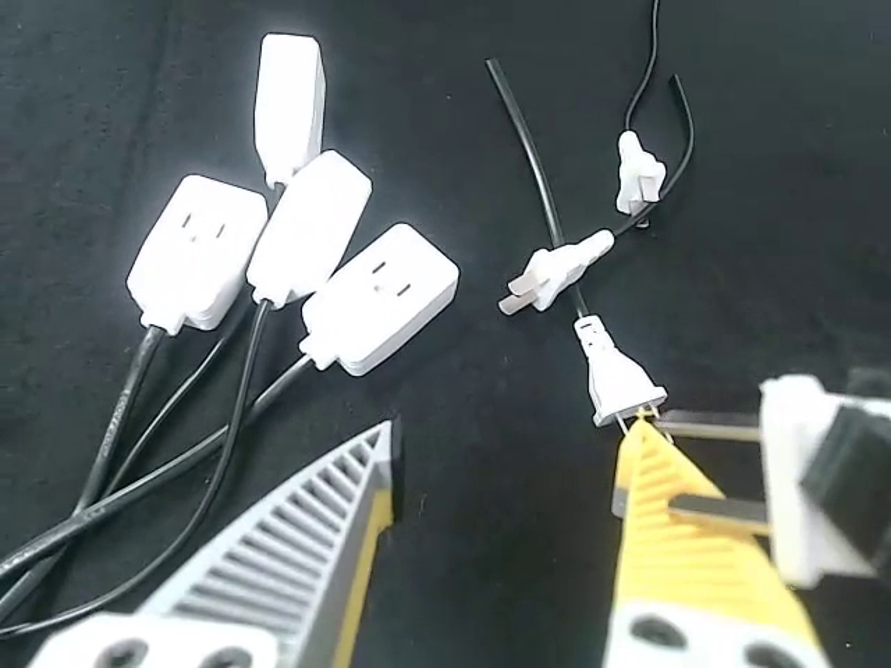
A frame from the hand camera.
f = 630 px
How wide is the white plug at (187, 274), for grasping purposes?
1.3 in
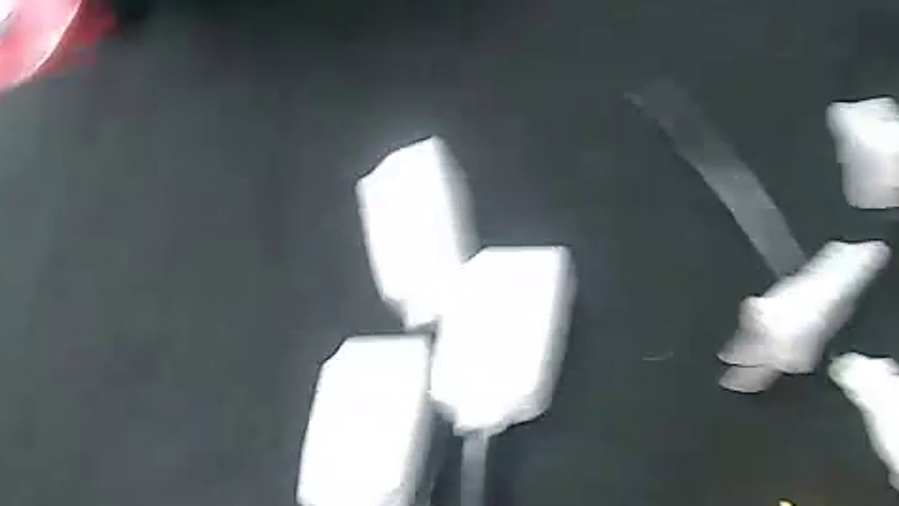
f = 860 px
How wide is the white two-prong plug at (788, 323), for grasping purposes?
0.8 in
